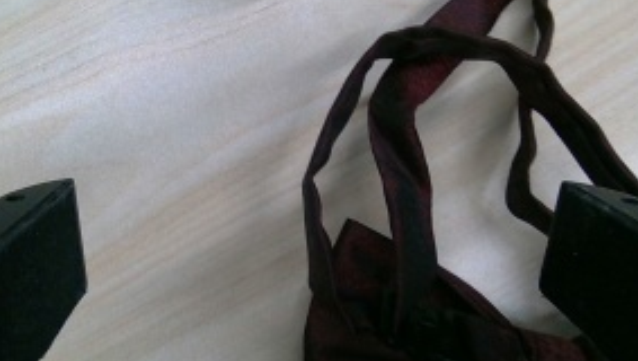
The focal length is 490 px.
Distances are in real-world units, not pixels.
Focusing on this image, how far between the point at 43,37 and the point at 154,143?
0.04 meters

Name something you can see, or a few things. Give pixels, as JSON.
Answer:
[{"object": "bow tie", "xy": [418, 353]}]

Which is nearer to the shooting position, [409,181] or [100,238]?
[409,181]

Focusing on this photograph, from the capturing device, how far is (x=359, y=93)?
14.1cm

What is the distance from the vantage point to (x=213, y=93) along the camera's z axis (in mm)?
139

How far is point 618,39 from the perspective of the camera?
14.8 centimetres

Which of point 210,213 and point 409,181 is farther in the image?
point 210,213

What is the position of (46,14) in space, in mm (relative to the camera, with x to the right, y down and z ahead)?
(-79, -48, 137)

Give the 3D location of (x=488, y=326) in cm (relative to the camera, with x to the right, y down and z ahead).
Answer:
(4.0, 3.4, 11.7)

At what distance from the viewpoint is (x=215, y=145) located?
0.454 ft

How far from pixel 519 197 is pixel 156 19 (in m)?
0.12

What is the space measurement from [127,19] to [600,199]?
12.6cm

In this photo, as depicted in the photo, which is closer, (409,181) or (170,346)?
(409,181)

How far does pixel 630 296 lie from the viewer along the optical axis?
3.20 inches

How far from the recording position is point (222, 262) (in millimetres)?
137

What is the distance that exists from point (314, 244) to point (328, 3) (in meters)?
0.07

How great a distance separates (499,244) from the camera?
14.3 cm

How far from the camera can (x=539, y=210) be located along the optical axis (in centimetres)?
14.2
